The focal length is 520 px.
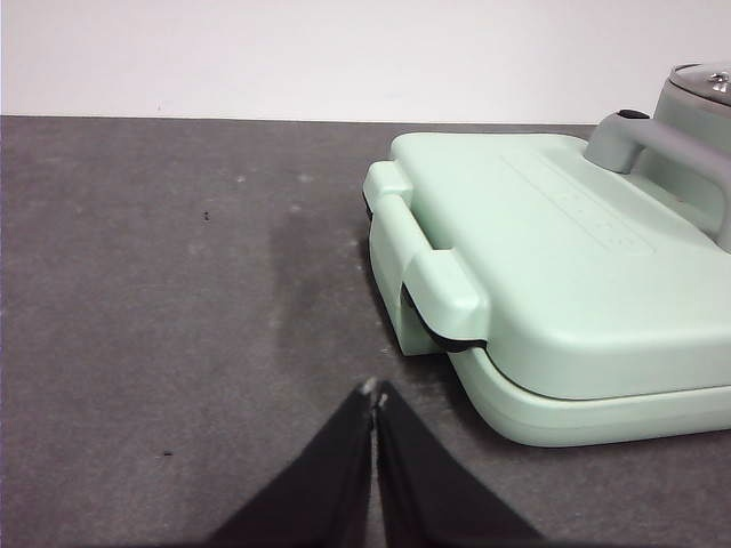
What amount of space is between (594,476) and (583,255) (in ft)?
0.352

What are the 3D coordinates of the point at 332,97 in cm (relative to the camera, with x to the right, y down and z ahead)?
(-5.4, -23.1, 67.8)

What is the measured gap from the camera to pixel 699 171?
281 millimetres

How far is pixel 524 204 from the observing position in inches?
11.81

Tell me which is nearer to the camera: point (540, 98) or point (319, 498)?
point (319, 498)

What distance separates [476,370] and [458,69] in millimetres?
559

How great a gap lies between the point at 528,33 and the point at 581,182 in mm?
443

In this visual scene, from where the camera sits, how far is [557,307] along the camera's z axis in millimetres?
220

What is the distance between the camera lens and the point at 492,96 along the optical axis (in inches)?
28.62

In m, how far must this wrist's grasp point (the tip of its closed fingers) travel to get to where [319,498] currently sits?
0.049

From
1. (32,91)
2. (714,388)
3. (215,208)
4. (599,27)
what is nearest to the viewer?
(714,388)

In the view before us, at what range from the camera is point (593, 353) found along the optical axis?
0.206m

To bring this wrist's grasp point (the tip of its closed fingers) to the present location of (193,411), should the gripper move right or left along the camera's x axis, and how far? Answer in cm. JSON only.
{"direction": "left", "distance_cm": 9.3}

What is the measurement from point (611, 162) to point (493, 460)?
219 millimetres

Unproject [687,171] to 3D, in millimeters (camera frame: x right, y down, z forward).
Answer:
(190, -63, 317)

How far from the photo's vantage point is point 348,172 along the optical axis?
1.794 feet

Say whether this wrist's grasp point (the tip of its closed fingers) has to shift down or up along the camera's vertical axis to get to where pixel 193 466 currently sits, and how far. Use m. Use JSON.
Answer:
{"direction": "down", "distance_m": 0.059}

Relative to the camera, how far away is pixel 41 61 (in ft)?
1.909

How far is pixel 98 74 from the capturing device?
603mm

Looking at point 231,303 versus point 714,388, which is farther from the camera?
point 231,303

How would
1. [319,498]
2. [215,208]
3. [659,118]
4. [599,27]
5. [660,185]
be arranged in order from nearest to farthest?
[319,498], [660,185], [659,118], [215,208], [599,27]

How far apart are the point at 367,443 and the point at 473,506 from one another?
0.032 metres

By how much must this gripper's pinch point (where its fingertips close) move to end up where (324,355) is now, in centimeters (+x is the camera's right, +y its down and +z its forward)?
(-3.0, 1.9, 18.5)

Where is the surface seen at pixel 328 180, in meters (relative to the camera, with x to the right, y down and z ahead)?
(-0.046, -0.095, 0.526)

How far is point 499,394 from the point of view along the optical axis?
22.9 centimetres

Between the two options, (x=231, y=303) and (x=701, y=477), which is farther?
(x=231, y=303)

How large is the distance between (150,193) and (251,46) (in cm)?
25.8
